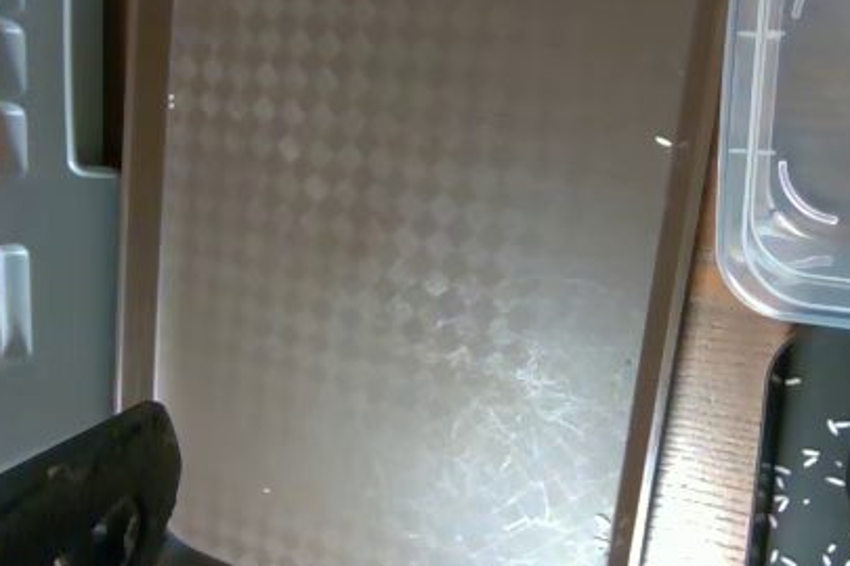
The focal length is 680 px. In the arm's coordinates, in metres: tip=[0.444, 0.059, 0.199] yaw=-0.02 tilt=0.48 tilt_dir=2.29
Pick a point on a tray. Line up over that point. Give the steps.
Tray: at (429, 49)
Going straight down, the gripper lands at: (665, 265)
Offset right in the image ≈ -0.109 m
Offset up in the image ≈ 0.094 m
Image right, in the arm's axes = (cos(yaw), sin(yaw)) = (cos(-0.02), sin(-0.02)) = (1.000, -0.020)
Image up, in the arm's axes = (-sin(yaw), cos(yaw)) = (0.020, 1.000)
Move = offset right · image right + offset up · image up = -0.109 · (1.000, -0.020) + 0.094 · (0.020, 1.000) = (-0.107, 0.096) m
Target = tip + move = (0.444, 0.059) + (-0.107, 0.096) = (0.337, 0.155) m
Length of the move = √((-0.107)² + 0.096²) = 0.144 m
Already lined up (within 0.02 m)? 0.144 ≥ 0.02, so no
